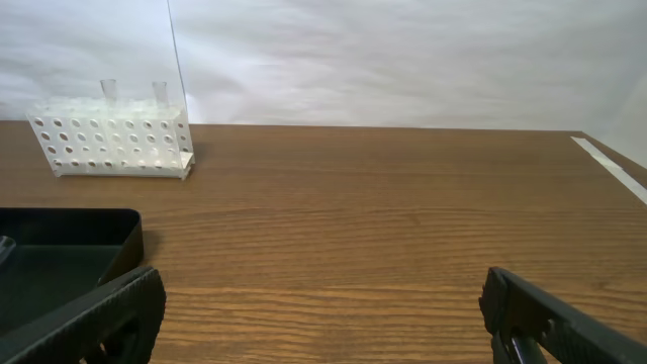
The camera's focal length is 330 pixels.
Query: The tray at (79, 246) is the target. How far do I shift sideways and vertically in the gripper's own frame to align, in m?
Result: left: 0.254, down: 0.142
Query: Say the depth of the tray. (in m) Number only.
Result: 0.339
